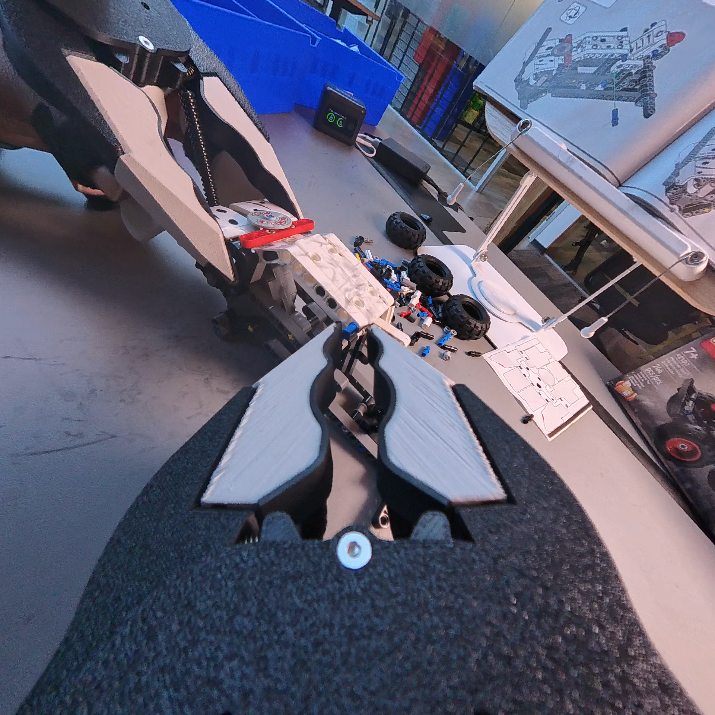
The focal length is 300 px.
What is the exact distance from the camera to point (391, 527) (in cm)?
17.8

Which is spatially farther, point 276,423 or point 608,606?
point 276,423

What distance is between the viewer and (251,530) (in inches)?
2.37

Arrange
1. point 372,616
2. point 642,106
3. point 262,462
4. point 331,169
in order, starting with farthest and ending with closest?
point 331,169
point 642,106
point 262,462
point 372,616

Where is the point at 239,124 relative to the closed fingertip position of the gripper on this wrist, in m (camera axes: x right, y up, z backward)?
(-0.069, 0.121, -0.022)

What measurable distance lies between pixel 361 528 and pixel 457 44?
17.336ft

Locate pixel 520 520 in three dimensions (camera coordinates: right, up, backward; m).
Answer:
(0.033, -0.033, -0.060)

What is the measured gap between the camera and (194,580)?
0.05 m

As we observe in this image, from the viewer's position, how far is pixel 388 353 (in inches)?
4.44

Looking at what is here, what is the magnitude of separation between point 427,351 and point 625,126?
0.842 feet

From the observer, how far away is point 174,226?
0.457 feet

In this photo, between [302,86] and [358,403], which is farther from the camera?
[302,86]

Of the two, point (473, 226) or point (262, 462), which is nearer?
point (262, 462)

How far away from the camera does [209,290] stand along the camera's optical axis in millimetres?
221

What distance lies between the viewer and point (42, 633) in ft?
0.34

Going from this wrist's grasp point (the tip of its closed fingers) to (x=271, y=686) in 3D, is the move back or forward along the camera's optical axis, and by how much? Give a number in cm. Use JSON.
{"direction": "back", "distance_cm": 11.4}

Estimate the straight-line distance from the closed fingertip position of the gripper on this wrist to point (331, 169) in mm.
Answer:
400

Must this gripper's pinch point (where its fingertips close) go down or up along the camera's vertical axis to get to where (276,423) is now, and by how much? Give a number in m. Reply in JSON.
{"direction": "down", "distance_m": 0.032}

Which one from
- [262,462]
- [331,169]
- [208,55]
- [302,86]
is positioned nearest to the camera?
[262,462]

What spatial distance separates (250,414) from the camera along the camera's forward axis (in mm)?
85

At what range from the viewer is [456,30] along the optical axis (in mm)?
3562

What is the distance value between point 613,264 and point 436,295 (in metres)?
2.20

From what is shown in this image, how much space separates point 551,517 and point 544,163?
354 millimetres

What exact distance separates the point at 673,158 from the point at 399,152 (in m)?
0.42

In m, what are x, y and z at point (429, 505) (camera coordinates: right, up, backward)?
(0.016, -0.032, -0.066)

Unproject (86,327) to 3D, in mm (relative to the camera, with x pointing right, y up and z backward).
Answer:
(-153, 17, -169)

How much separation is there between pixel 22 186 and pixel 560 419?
490 mm
